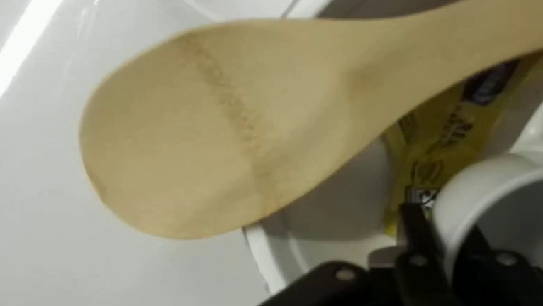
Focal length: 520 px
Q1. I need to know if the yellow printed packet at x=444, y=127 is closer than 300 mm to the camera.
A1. yes

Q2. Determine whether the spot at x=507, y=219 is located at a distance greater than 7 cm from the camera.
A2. yes

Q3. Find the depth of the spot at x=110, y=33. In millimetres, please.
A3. around 237 mm

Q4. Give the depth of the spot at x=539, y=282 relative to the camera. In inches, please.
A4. around 4.2 in

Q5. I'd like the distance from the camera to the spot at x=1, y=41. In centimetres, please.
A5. around 26.1 cm

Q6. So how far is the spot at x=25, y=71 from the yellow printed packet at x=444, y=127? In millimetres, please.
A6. around 194 mm

